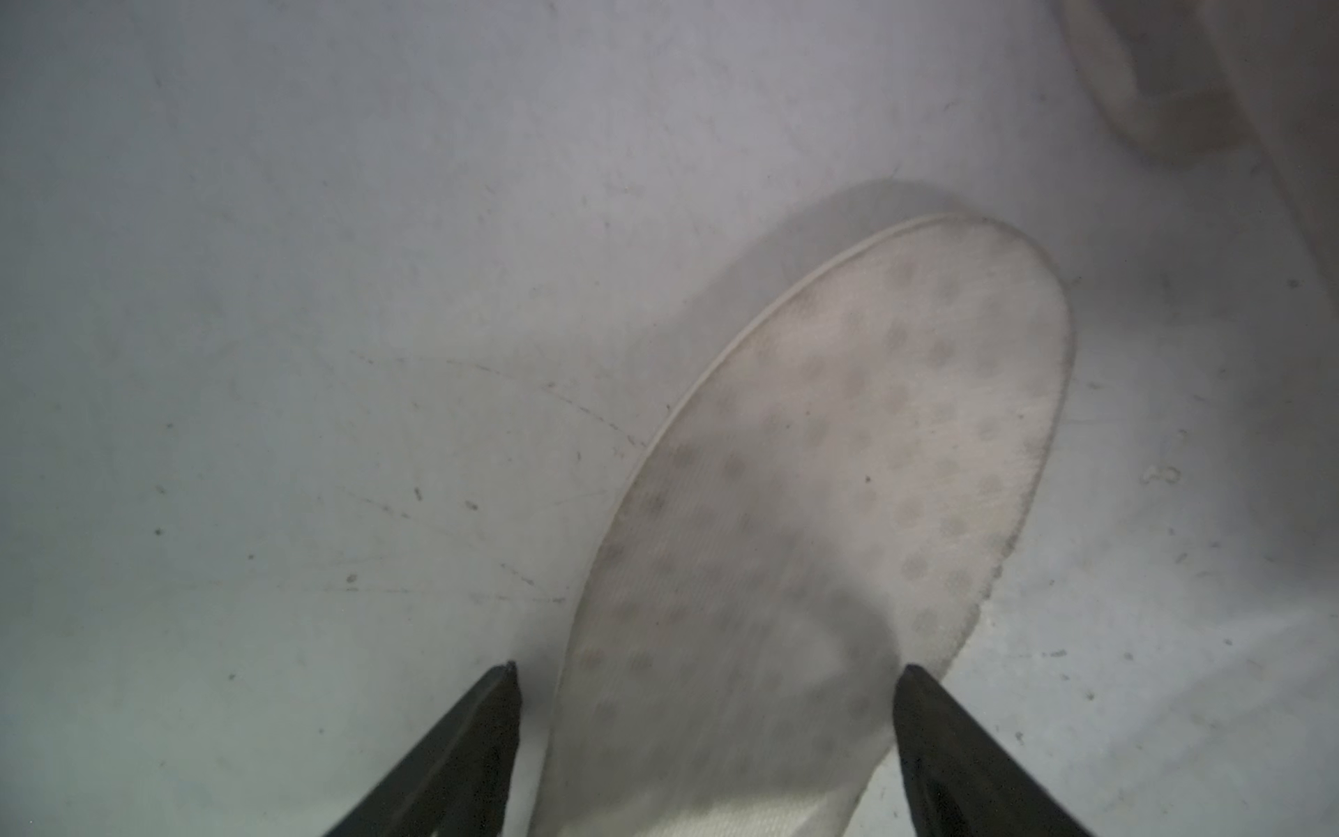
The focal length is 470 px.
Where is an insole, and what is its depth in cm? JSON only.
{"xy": [833, 471], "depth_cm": 8.6}
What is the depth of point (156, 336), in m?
0.08
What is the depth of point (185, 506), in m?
0.09
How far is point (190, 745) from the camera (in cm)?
9.1
